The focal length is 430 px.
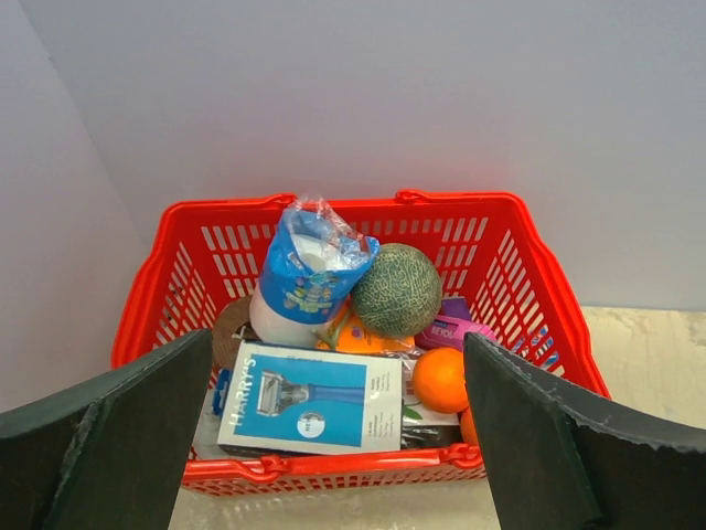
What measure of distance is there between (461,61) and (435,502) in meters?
0.517

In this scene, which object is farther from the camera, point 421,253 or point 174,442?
point 421,253

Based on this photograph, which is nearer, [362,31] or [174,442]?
[174,442]

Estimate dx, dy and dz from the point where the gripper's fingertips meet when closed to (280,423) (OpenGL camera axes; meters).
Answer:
(-0.075, -0.139, -0.303)

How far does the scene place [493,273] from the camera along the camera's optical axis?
584 millimetres

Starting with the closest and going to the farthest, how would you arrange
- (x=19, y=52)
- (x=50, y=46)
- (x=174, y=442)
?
(x=174, y=442) → (x=19, y=52) → (x=50, y=46)

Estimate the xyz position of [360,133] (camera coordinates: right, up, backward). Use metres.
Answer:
(0.000, 0.158, -0.500)

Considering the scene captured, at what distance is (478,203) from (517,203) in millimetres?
48

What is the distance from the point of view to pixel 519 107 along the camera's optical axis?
1.538 feet

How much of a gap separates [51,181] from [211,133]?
17.7 cm

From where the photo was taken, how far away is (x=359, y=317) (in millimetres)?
534

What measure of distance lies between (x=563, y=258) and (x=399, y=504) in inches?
16.49

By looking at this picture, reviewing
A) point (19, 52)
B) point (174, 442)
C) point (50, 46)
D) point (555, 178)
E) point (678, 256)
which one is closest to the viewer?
point (174, 442)

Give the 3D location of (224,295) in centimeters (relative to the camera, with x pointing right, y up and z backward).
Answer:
(-19.6, -3.9, -62.0)

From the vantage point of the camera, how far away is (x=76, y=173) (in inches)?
19.55

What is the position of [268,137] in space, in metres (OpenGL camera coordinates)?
(-0.109, 0.156, -0.511)

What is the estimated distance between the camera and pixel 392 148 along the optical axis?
514 millimetres

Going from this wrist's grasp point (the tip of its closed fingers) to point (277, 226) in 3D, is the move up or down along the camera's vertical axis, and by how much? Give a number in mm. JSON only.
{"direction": "up", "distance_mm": 72}

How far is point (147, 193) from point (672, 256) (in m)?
0.763

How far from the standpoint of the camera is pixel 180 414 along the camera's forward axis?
11.9cm

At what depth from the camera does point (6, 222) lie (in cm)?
40.3

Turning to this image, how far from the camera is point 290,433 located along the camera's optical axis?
1.465 ft

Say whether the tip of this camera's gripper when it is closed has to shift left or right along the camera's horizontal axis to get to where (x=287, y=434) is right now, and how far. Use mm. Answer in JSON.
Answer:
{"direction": "left", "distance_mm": 67}

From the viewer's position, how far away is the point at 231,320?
1.858 ft

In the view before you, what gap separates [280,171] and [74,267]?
26.9 cm

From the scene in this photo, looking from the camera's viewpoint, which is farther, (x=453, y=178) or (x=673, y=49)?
(x=453, y=178)

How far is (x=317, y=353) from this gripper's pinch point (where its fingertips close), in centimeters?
35.8
